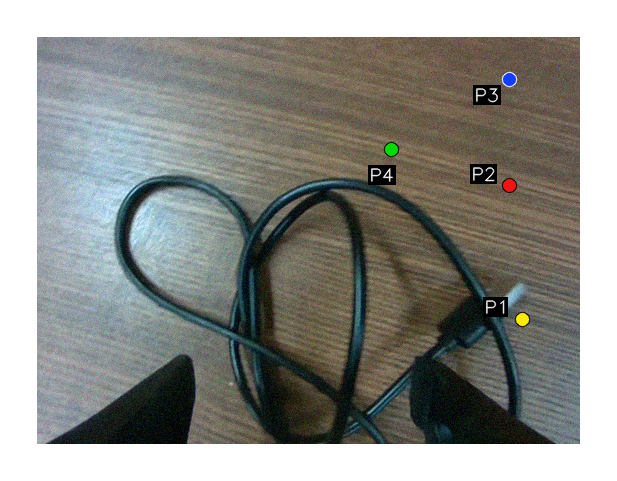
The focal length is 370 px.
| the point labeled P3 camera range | 14.2 cm |
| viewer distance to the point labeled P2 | 13.5 cm |
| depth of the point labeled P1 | 12.8 cm |
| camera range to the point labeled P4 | 13.8 cm |
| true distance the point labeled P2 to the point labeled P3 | 4.3 cm |
